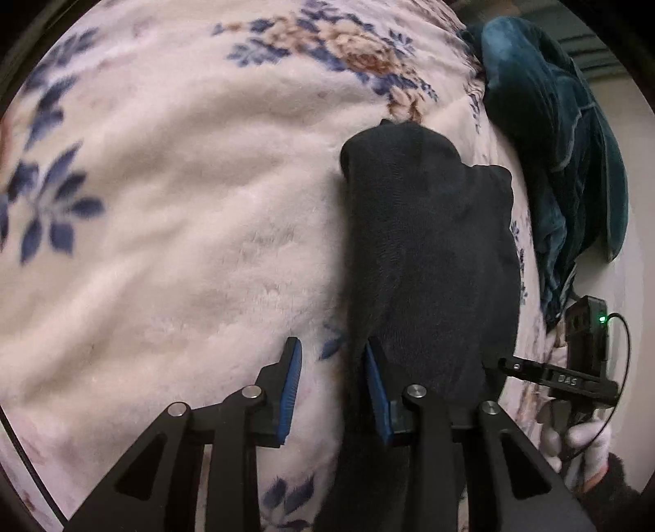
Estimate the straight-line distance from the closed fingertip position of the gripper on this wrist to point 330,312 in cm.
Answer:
1.6

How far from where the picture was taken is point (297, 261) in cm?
12.6

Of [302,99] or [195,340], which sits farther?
[302,99]

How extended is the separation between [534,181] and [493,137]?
0.631 ft

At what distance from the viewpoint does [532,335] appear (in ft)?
1.192

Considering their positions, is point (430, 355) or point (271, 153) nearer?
point (271, 153)

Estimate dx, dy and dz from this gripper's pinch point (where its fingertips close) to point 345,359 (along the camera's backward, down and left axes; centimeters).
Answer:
(-0.6, 1.2, -1.0)

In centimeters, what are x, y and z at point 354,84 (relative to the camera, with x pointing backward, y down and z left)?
(-15.4, -15.0, -2.0)

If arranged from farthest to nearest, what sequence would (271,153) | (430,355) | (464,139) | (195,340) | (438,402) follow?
1. (464,139)
2. (430,355)
3. (271,153)
4. (195,340)
5. (438,402)

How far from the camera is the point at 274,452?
109mm

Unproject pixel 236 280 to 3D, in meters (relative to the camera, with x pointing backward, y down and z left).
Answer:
(-0.108, 0.002, 0.042)

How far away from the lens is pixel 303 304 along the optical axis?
126 millimetres

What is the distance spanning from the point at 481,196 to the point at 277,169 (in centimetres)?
20.0

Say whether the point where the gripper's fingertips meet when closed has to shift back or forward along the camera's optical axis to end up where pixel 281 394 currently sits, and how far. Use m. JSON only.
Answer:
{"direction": "back", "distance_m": 0.050}

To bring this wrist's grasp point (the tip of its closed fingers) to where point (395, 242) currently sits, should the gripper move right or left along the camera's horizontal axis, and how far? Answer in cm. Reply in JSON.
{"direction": "right", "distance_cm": 3.7}

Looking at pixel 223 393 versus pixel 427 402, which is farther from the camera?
pixel 223 393

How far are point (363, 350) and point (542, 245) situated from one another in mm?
519

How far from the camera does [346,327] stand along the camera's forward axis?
0.139 meters

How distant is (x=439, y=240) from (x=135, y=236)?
0.561ft

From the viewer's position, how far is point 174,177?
88 millimetres

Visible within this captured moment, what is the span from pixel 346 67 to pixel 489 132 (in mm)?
287

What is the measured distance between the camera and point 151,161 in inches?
3.21

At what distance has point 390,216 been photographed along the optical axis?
0.434 feet

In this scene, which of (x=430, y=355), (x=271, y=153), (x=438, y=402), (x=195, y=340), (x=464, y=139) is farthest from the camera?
(x=464, y=139)

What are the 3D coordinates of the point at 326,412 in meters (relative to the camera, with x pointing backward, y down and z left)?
(-0.127, 0.077, 0.001)

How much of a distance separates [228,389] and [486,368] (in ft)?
0.677

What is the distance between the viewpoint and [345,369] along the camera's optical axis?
13.5 cm
